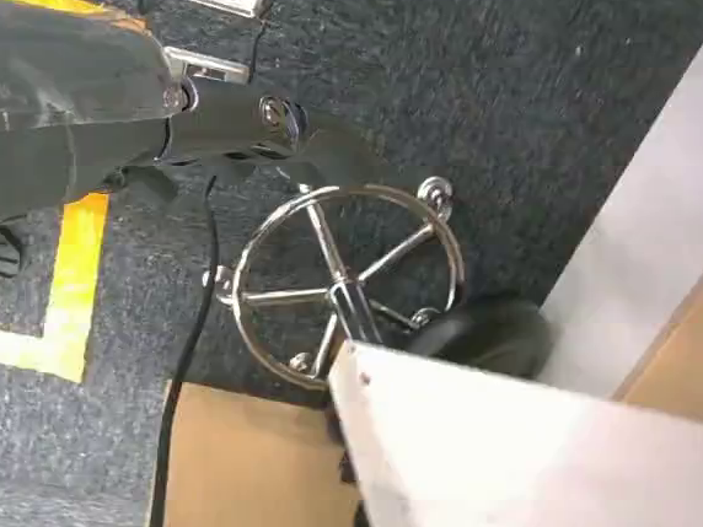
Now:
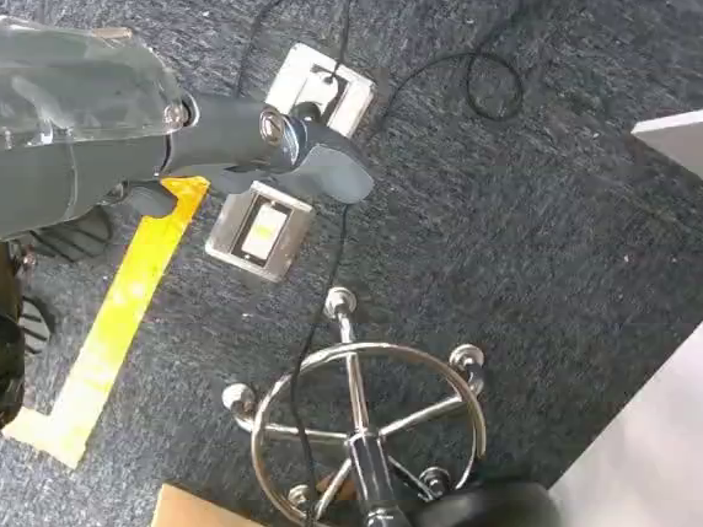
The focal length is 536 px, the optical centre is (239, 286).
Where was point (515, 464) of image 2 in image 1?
[501, 289]
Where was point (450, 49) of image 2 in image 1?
out of view
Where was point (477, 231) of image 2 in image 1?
[419, 54]
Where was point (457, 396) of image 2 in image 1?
[428, 225]
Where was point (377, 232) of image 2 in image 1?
[318, 78]
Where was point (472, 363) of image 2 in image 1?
[440, 194]
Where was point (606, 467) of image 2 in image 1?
[589, 270]
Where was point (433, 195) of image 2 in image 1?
[366, 25]
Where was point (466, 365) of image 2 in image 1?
[434, 197]
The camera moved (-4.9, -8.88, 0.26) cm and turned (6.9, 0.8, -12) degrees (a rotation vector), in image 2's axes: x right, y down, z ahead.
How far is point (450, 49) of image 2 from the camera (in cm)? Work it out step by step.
Match in image 1: out of view, so can't triangulate
Estimated depth ~ 65.7 cm
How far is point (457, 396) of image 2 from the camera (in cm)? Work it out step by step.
Match in image 1: (428, 225)
Lens distortion: small
Without the rotation = (428, 225) rotated by (-6.9, -0.8, 12) degrees = (421, 329)
Parallax in y = 329 - 396 = -67 px
Pixels from centre = 329 - 286 = 43 px
Depth = (focal length * move down - pixels from centre * move ahead) / parallax = (536 * (-8.88) - 43 * 0.26) / (-67) = (-4759.68 - 11.18) / (-67) = -4770.86 / (-67) = 71.2 cm
